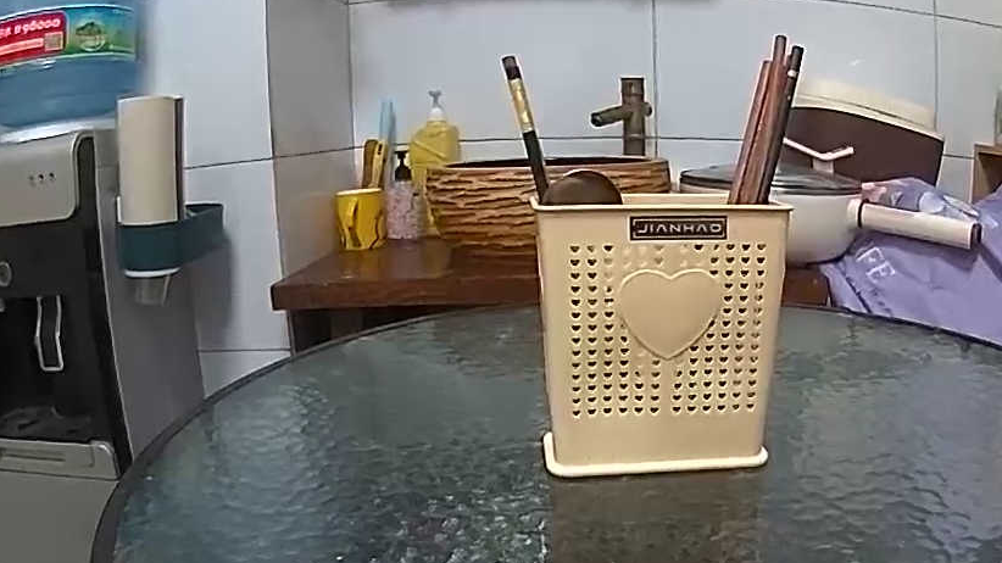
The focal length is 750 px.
(1) Work out how far the cream perforated utensil holder is from the camera's viewpoint.
1: 0.089 metres
2: 0.846 metres
3: 0.400 metres
4: 0.189 metres
Solution: 3
(2) From this photo, how wide is the cream perforated utensil holder?
1: 0.093 metres
2: 0.065 metres
3: 0.132 metres
Solution: 3
